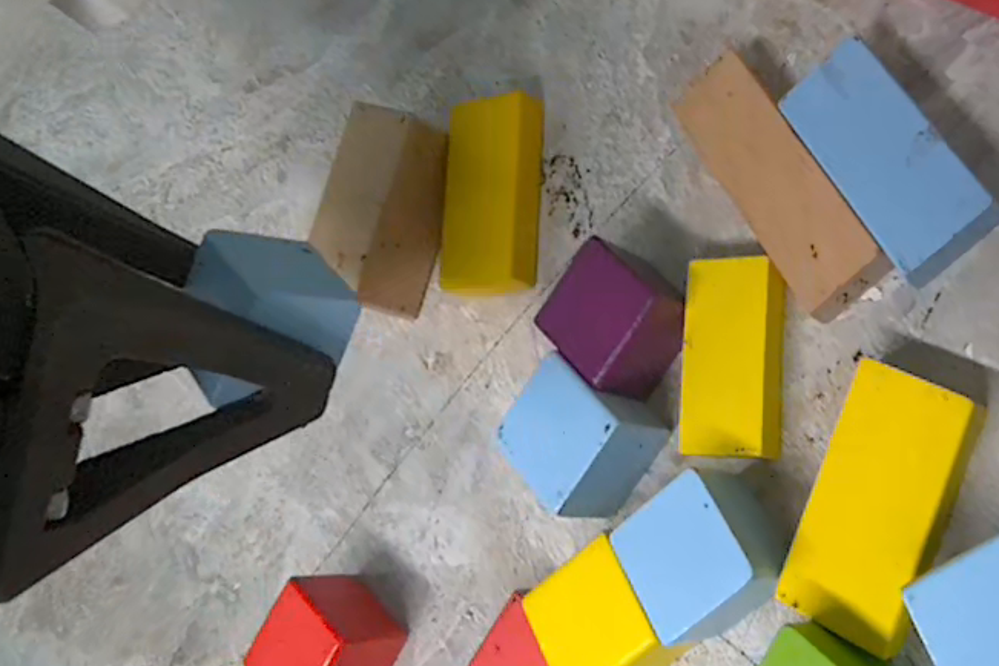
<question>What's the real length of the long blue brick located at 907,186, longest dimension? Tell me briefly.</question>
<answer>6.2 cm, roughly.</answer>
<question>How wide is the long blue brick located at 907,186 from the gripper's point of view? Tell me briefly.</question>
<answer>Just about 2.7 cm.</answer>
